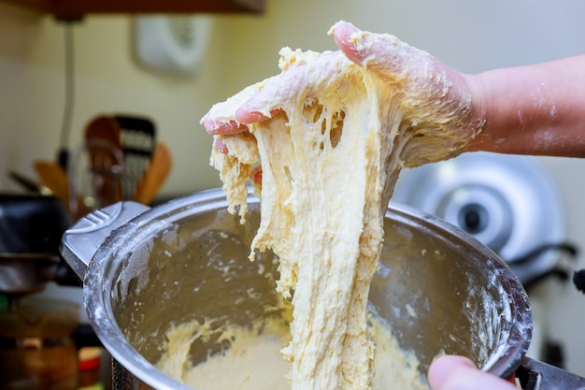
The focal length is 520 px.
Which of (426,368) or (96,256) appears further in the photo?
(426,368)

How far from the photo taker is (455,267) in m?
0.50

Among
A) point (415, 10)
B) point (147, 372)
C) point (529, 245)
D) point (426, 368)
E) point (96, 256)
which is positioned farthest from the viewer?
point (415, 10)

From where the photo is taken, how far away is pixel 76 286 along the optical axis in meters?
0.65

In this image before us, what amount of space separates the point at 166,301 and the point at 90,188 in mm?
558

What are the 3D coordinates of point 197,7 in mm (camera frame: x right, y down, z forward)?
(-201, -398, 1093)

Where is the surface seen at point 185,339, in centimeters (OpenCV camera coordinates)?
(-12, 16, 57)

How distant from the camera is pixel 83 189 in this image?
103cm

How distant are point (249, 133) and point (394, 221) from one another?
0.20 m

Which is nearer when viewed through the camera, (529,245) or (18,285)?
(18,285)

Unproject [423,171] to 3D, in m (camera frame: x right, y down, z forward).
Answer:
(0.34, -0.06, 1.32)

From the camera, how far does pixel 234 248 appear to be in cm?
58

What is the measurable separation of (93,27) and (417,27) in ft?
2.69

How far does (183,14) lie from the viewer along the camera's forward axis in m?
1.14

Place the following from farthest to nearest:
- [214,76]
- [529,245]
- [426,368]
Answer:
1. [214,76]
2. [529,245]
3. [426,368]

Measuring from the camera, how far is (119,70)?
129 centimetres

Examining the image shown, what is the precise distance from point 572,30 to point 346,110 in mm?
1092

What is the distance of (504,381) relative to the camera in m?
0.29

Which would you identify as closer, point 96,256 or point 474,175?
point 96,256

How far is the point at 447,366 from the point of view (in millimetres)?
309

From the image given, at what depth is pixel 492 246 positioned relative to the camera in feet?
3.87

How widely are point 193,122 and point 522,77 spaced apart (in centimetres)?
134

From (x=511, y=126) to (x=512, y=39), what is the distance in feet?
3.22
